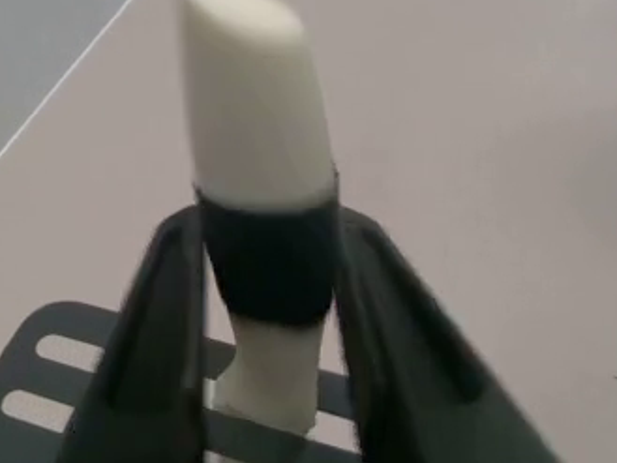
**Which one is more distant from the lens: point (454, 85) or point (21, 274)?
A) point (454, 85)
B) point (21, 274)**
A)

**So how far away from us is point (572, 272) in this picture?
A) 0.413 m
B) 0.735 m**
A)

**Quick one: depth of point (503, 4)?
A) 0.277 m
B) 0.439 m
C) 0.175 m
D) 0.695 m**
D)

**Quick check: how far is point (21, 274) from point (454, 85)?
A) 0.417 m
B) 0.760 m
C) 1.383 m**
A)

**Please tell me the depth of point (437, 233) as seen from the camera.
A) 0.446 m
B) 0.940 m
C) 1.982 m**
A)

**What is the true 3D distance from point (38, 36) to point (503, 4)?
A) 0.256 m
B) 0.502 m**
B)

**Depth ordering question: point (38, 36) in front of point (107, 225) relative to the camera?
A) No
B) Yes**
A)

